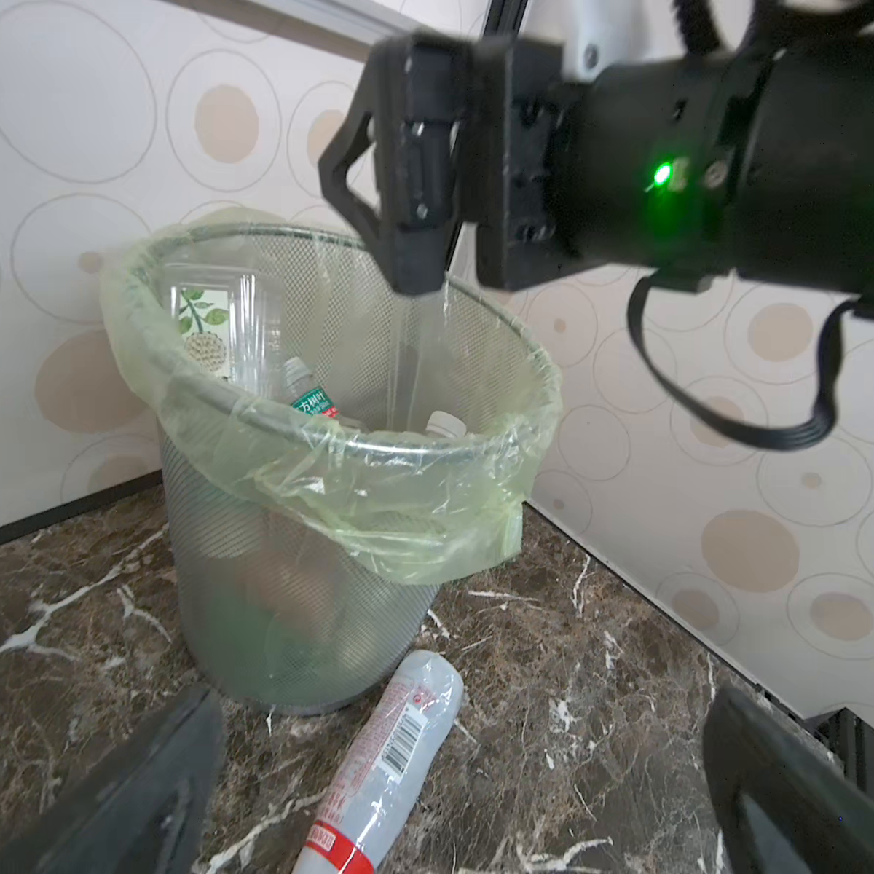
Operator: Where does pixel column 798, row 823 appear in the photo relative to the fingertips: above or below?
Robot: below
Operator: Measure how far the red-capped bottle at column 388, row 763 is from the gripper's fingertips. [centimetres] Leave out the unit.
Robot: 29.3
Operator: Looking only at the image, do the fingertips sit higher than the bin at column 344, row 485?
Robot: no
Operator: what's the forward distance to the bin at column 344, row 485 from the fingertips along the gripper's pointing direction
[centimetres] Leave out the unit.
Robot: 12.2
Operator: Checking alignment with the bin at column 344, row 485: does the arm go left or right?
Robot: left
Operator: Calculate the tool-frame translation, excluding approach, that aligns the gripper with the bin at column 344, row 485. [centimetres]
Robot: 4.9 left / 2.6 down
